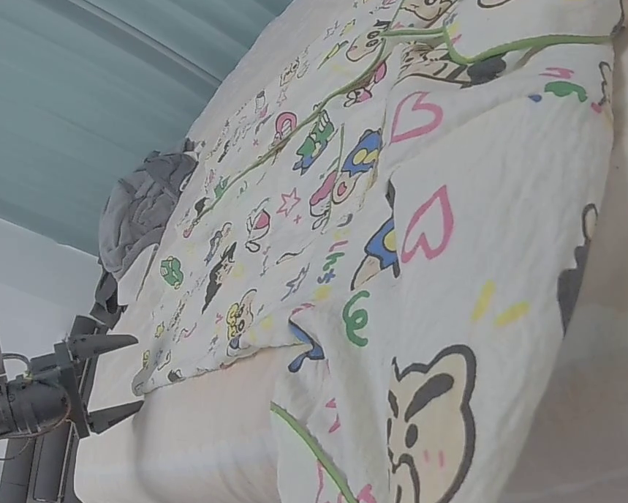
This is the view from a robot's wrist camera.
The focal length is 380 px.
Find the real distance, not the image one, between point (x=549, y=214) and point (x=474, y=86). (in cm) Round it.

about 6 centimeters

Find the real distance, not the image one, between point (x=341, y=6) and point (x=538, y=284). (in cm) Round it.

about 57 centimeters

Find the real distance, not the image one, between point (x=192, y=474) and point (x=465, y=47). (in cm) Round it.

about 33 centimeters

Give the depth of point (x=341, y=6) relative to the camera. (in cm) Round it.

about 52 centimeters

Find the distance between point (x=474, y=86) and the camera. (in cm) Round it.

about 12 centimeters

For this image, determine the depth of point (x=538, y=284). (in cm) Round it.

about 7 centimeters

